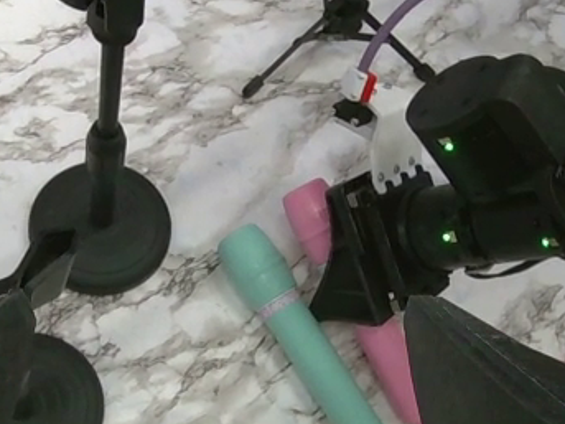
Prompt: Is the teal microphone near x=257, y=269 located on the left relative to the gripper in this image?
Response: no

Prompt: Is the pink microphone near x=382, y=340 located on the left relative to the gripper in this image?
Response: no

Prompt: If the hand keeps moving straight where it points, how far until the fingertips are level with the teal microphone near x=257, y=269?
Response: The fingertips would draw even with the teal microphone near x=257, y=269 after a forward move of 21.0 centimetres.

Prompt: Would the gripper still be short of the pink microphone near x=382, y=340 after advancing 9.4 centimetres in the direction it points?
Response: yes

